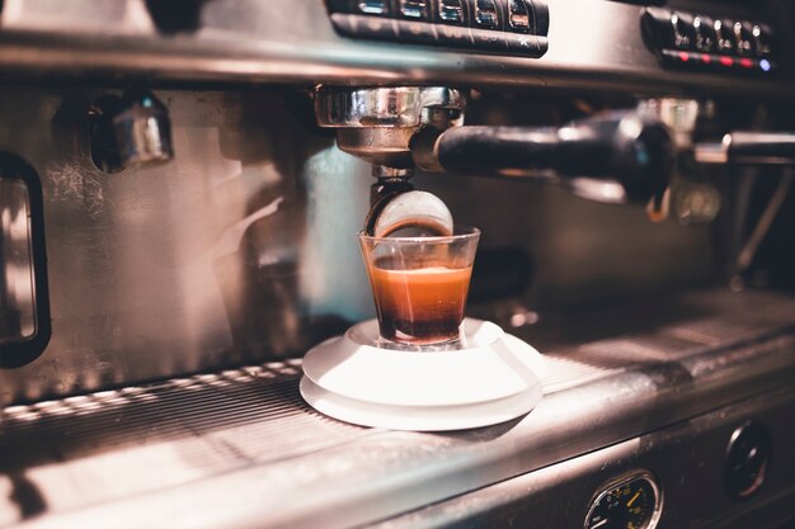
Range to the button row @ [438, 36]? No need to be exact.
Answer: 19 in
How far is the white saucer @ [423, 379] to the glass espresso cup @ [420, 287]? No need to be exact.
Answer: 2 in
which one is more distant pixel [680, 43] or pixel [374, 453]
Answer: pixel [680, 43]
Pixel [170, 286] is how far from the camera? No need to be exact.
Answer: 23 in
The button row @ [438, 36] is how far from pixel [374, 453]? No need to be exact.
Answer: 8 in
